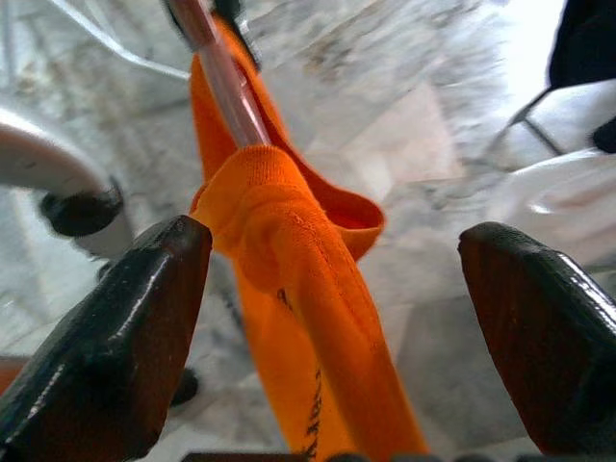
- Tell which is farther away: the spot at pixel [134, 313] or the spot at pixel [145, 196].
- the spot at pixel [145, 196]
- At what distance from the camera does the orange cloth at [299, 289] appear? A rough figure will do.
- 4 in
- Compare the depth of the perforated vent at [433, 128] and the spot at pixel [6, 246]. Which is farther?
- no perforated vent in view
